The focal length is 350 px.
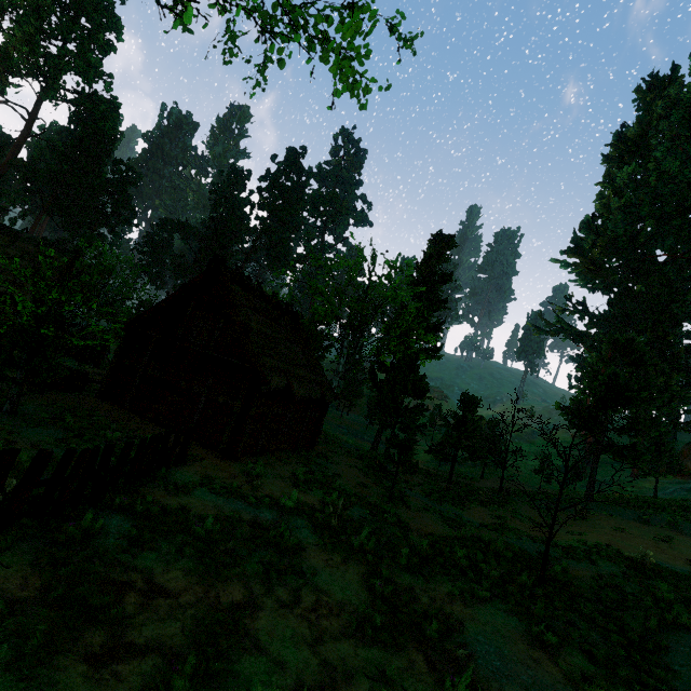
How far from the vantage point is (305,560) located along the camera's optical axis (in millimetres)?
7840

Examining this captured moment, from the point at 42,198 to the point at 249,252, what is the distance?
1161 inches

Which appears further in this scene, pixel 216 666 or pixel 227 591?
pixel 227 591

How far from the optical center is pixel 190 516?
800 centimetres

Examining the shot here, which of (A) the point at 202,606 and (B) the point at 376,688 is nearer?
(B) the point at 376,688

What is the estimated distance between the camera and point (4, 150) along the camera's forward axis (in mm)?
55906

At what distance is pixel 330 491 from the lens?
1320 centimetres

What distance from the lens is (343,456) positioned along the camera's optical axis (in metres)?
21.8

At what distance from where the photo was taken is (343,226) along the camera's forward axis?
67.0 meters

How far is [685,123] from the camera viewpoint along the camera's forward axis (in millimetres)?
48438

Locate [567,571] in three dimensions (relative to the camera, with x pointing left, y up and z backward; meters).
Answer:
(-6.97, -7.11, -10.86)

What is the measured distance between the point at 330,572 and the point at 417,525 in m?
6.23

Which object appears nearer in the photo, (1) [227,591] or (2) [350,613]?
(1) [227,591]

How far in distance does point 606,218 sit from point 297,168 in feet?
178

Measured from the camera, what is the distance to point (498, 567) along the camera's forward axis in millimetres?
9375

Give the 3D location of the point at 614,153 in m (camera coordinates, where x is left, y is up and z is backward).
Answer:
(-47.63, 33.89, -61.09)

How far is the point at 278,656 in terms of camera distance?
498 cm

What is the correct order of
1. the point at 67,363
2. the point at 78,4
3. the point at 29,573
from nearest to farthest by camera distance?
the point at 29,573 < the point at 67,363 < the point at 78,4

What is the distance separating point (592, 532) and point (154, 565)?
1920 centimetres

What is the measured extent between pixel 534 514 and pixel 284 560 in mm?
18996

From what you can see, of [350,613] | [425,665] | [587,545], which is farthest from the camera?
[587,545]

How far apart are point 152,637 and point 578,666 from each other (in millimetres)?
7564

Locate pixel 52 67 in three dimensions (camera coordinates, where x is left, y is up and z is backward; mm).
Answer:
(39240, 37217, -46250)
